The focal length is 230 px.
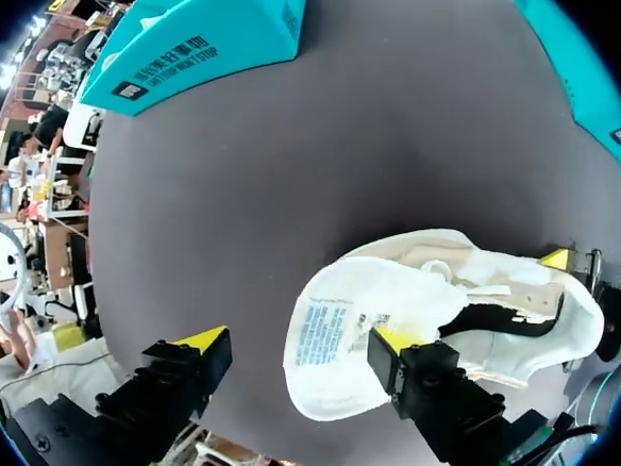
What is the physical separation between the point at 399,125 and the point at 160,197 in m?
0.328

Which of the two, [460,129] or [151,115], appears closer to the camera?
[460,129]

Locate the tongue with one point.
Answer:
[336, 335]

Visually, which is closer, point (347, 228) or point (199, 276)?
point (347, 228)

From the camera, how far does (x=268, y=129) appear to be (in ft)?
0.743

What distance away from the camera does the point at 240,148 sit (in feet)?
0.778

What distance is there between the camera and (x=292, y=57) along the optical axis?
0.686 ft

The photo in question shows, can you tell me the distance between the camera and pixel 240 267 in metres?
0.245

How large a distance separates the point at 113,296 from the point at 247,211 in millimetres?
438

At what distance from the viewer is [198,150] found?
0.255m

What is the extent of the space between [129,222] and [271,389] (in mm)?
369

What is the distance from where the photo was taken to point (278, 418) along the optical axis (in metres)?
0.249

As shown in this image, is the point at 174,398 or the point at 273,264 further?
the point at 273,264

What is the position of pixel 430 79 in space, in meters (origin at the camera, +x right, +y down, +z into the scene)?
(0.129, -0.166, 0.174)

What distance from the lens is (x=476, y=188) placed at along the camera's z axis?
0.173 metres

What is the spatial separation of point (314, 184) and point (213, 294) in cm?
18.3

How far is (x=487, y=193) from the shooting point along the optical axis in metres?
0.169

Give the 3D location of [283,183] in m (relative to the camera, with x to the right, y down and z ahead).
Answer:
(-0.027, -0.051, 0.226)
